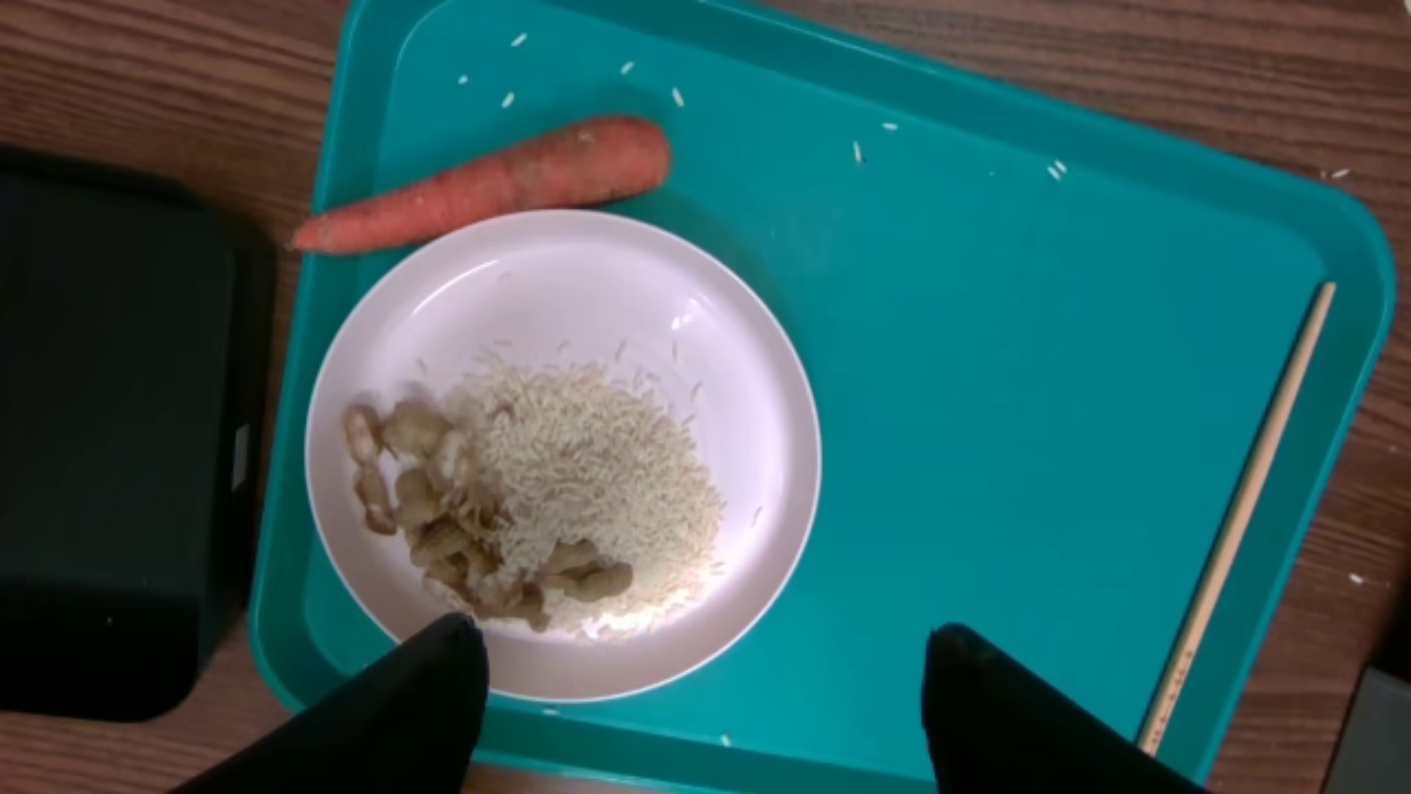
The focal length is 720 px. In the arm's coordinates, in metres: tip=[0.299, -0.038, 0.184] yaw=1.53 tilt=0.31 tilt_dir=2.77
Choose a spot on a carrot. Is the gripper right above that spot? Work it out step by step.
Carrot: at (600, 162)
Spot straight below the gripper: (657, 409)
Offset right in the picture ≈ -0.019 m
Offset up in the picture ≈ 0.086 m
Picture right, in the arm's axes = (cos(yaw), sin(yaw)) = (cos(1.53), sin(1.53)) = (0.041, 0.999)
Picture up, in the arm's axes = (-sin(yaw), cos(yaw)) = (-0.999, 0.041)
Move = offset right × picture right + offset up × picture up = -0.019 × (0.041, 0.999) + 0.086 × (-0.999, 0.041) = (-0.087, -0.015) m
Goal = tip + move = (0.299, -0.038) + (-0.087, -0.015) = (0.212, -0.053) m
Length of the move = √((-0.087)² + (-0.015)²) = 0.088 m
Lined up (within 0.02 m)? 0.088 ≥ 0.02, so no
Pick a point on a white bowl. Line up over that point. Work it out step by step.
White bowl: at (536, 279)
Spot straight below the gripper: (657, 409)
Offset right in the picture ≈ -0.043 m
Offset up in the picture ≈ 0.048 m
Picture right, in the arm's axes = (cos(yaw), sin(yaw)) = (cos(1.53), sin(1.53)) = (0.041, 0.999)
Picture up, in the arm's axes = (-sin(yaw), cos(yaw)) = (-0.999, 0.041)
Move = offset right × picture right + offset up × picture up = -0.043 × (0.041, 0.999) + 0.048 × (-0.999, 0.041) = (-0.050, -0.041) m
Goal = tip + move = (0.299, -0.038) + (-0.050, -0.041) = (0.249, -0.079) m
Length of the move = √((-0.050)² + (-0.041)²) = 0.065 m
Already lined up (within 0.02 m)? 0.065 ≥ 0.02, so no
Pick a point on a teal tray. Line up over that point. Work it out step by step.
Teal tray: at (1041, 320)
Spot straight below the gripper: (657, 409)
Offset right in the picture ≈ 0.156 m
Offset up in the picture ≈ 0.033 m
Picture right, in the arm's axes = (cos(yaw), sin(yaw)) = (cos(1.53), sin(1.53)) = (0.041, 0.999)
Picture up, in the arm's axes = (-sin(yaw), cos(yaw)) = (-0.999, 0.041)
Move = offset right × picture right + offset up × picture up = 0.156 × (0.041, 0.999) + 0.033 × (-0.999, 0.041) = (-0.027, 0.157) m
Goal = tip + move = (0.299, -0.038) + (-0.027, 0.157) = (0.272, 0.119) m
Length of the move = √((-0.027)² + 0.157²) = 0.159 m
Already lined up (within 0.02 m)? 0.159 ≥ 0.02, so no
